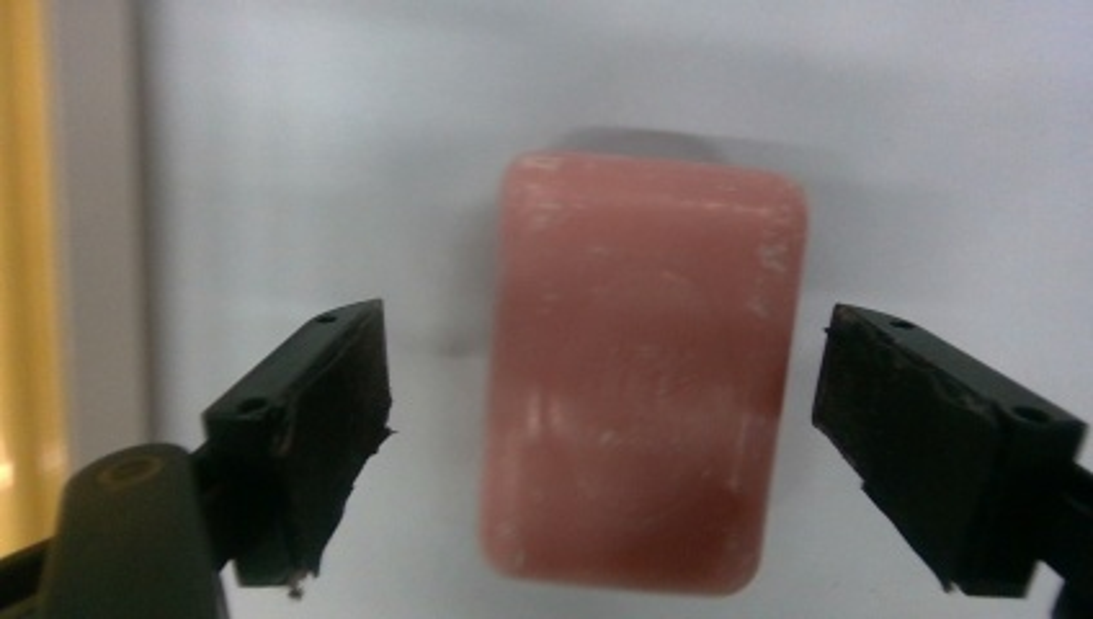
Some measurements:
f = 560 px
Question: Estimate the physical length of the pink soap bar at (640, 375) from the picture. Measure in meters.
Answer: 0.073

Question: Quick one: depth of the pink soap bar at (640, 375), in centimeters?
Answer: 9.1

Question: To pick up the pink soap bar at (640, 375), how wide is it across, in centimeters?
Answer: 4.9

